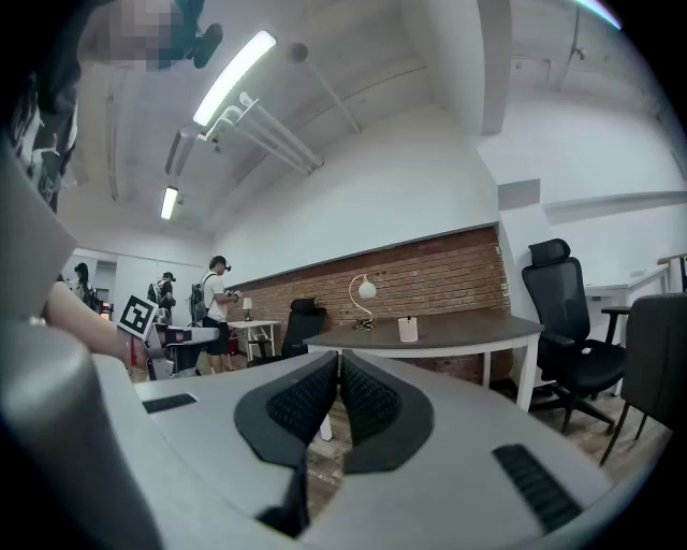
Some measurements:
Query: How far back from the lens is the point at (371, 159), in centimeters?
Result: Roughly 164.1 centimeters from the viewpoint.
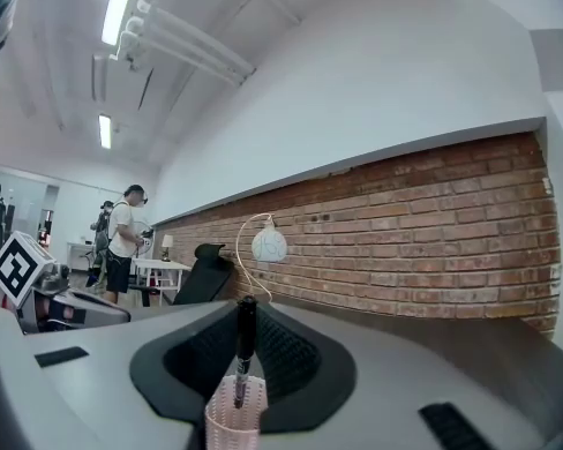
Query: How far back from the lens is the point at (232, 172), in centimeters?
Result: Roughly 138.8 centimeters from the viewpoint.
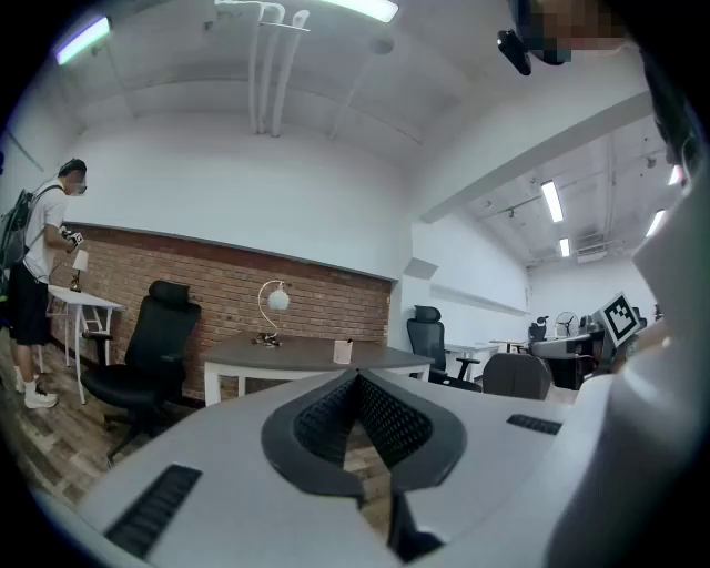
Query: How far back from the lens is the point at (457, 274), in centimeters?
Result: Roughly 228.7 centimeters from the viewpoint.
